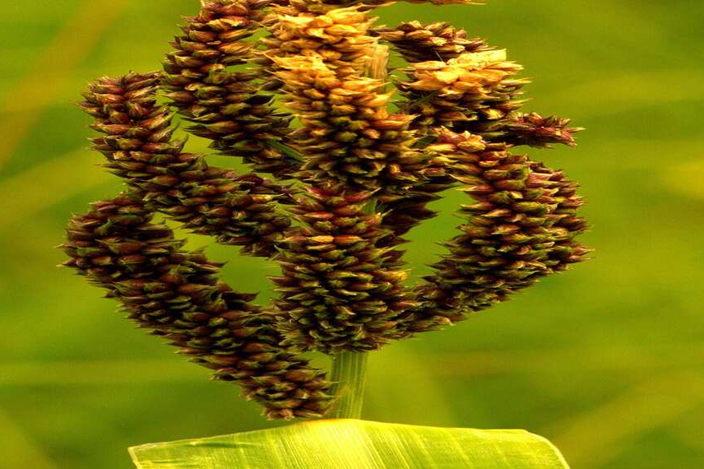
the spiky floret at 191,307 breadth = 1.3 cm
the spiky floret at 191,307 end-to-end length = 4.7 cm
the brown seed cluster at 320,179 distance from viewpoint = 27.6 cm
